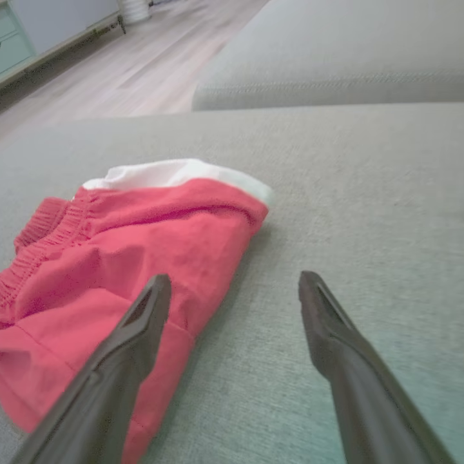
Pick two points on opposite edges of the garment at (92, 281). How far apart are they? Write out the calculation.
Physical size ~ 15.9 cm
Opposite edges: (20, 426), (153, 163)
Apparent size = sqrt((153 - 20)**2 + (426 - 163)**2) = 295 px
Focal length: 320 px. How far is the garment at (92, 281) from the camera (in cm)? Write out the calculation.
Depth = focal length * physical size / apparent size = 320 * 15.9 / 295 = 17.2 cm
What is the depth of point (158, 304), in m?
0.094
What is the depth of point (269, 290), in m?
0.181
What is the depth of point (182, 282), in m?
0.155
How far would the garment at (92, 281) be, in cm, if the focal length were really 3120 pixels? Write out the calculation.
Depth = focal length * physical size / apparent size = 3120 * 15.9 / 295 = 168.2 cm
